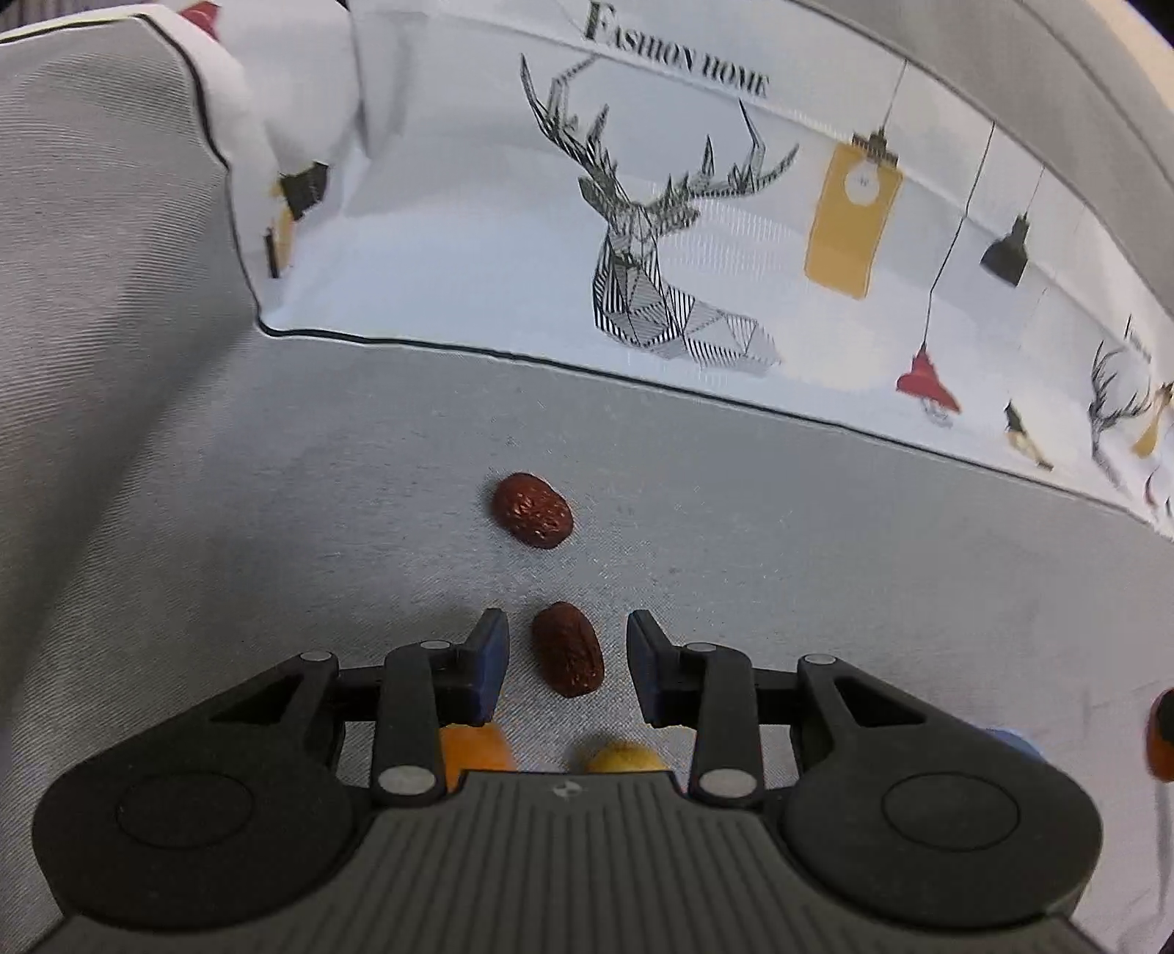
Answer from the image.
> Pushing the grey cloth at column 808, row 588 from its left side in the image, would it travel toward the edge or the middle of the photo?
the edge
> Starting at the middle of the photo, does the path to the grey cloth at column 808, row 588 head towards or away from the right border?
towards
